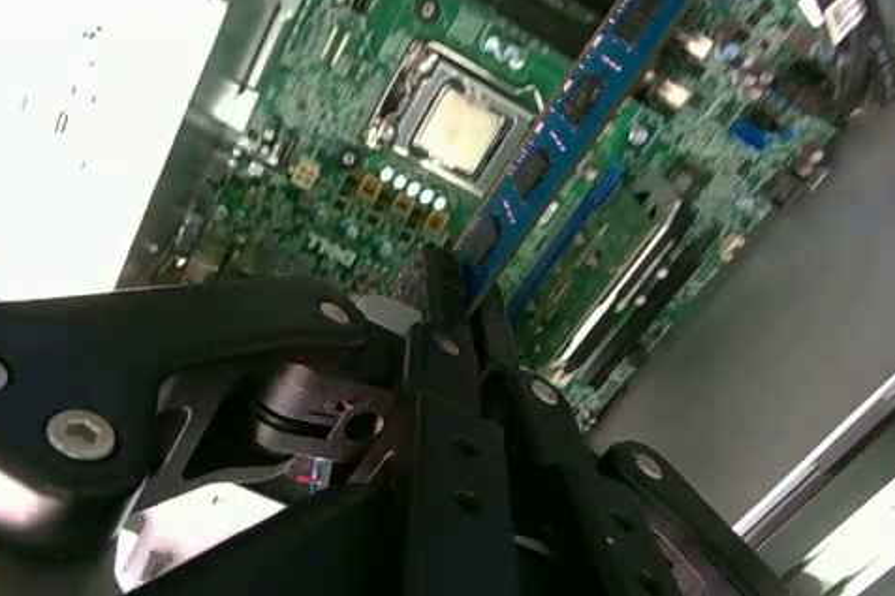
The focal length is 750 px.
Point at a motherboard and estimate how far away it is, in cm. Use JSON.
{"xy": [439, 34], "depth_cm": 32.6}
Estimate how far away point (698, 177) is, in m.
0.357
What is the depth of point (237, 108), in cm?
34.4
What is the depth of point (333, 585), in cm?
7.6
